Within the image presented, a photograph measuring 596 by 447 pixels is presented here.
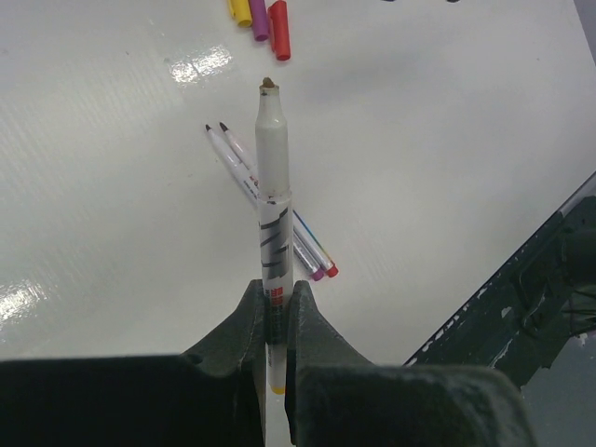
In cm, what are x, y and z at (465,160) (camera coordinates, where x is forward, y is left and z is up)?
(36.3, -16.4, 6.7)

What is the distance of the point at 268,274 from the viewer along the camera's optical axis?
114 millimetres

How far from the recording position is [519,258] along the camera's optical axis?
1.274ft

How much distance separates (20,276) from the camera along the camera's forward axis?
7.44 inches

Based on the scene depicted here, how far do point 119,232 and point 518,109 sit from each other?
433 millimetres

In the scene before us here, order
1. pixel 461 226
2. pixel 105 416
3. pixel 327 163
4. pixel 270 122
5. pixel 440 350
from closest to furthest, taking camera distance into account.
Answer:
pixel 105 416, pixel 270 122, pixel 327 163, pixel 440 350, pixel 461 226

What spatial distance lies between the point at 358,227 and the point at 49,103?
22.0 centimetres

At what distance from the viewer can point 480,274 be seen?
362 millimetres

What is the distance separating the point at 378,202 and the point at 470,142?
141 mm

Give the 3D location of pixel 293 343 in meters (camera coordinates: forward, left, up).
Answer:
(0.086, 0.002, -0.028)

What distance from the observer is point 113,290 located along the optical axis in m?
0.21

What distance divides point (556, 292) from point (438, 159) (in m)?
0.21

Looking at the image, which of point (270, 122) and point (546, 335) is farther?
point (546, 335)

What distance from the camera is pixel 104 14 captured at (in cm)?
21.7

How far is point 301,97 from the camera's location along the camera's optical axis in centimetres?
27.8

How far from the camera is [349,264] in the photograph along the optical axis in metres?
0.29

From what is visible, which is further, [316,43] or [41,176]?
[316,43]

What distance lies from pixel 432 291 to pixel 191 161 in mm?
235

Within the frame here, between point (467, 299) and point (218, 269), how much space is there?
0.25 meters

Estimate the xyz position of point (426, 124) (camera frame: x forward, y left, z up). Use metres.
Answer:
(0.341, -0.116, 0.097)

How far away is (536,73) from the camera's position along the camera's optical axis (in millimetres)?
438

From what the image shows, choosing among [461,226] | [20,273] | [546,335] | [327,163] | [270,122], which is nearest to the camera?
[270,122]
